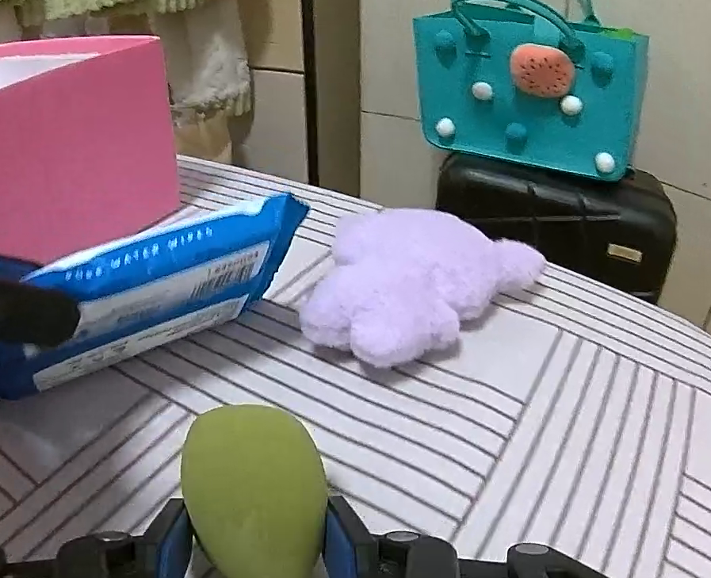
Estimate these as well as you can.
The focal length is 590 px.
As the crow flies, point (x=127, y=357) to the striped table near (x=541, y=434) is 0.167 m.
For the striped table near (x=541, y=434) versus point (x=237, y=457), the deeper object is the striped table near (x=541, y=434).
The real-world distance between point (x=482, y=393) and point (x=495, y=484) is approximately 0.044 m.
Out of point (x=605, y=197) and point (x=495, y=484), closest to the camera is point (x=495, y=484).
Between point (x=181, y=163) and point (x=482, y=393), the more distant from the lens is point (x=181, y=163).
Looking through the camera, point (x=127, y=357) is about 0.229 m away.
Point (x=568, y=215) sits 0.733 m from the camera.
